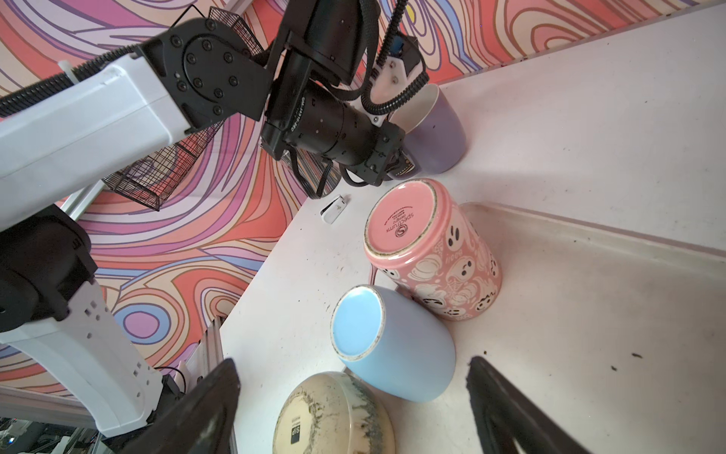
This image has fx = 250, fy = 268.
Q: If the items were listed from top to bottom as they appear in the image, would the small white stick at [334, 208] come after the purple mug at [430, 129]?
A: yes
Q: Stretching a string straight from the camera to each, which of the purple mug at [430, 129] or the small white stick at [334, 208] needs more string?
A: the small white stick
